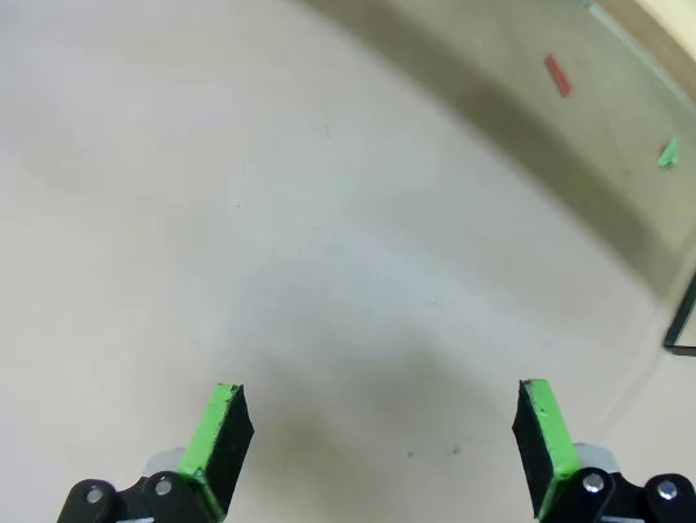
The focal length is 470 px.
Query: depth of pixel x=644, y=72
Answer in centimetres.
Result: 28.2
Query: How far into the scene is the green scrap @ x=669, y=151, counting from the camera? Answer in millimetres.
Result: 278
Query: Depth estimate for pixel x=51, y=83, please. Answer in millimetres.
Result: 251
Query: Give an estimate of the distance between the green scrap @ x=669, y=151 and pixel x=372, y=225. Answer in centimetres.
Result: 22.9
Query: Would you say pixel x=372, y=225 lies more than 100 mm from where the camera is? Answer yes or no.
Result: Yes
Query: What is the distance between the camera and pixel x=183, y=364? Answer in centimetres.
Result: 24.4
